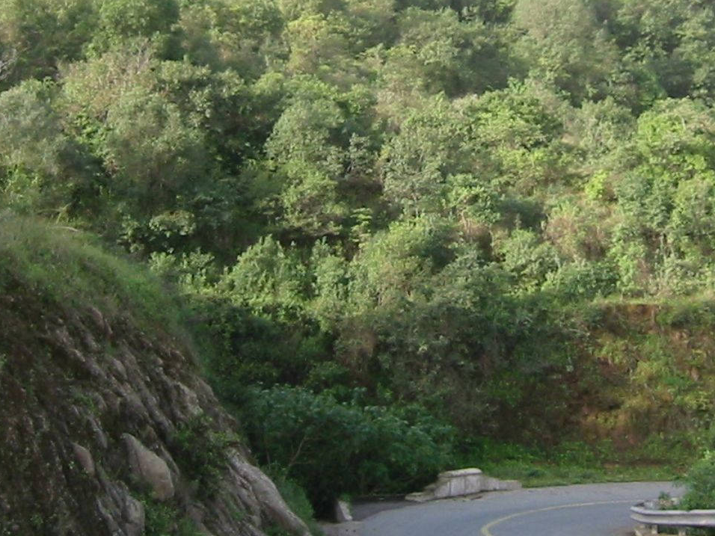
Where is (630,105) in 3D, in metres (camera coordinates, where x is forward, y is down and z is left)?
(51.07, -7.47, -12.59)

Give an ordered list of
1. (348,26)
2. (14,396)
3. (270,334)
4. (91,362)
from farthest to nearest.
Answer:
(348,26) > (270,334) > (91,362) > (14,396)

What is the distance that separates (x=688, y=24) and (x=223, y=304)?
37.5 m

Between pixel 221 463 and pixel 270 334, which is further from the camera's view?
pixel 270 334

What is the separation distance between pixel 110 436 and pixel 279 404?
1354 centimetres

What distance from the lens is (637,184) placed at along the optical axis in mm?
41200

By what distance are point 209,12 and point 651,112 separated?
62.7ft

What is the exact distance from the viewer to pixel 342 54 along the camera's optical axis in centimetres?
5000

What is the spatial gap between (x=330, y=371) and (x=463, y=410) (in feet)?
15.2

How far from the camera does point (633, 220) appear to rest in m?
40.4

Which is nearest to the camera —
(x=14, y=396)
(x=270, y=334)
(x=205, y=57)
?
(x=14, y=396)

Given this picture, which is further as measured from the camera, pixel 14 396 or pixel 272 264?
pixel 272 264

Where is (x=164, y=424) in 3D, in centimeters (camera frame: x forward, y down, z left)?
(1507, 207, 255)

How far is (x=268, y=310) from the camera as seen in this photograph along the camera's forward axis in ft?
117

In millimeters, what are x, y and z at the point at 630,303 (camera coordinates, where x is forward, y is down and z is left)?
(38599, 1217, -9454)

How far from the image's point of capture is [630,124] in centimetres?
4661

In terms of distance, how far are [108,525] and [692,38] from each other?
54.5 meters

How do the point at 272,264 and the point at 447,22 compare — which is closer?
the point at 272,264

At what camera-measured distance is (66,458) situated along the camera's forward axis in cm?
1141

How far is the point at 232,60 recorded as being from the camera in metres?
45.2

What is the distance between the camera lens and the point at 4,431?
10749 mm

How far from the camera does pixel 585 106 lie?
155 ft

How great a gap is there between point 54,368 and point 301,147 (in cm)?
2755
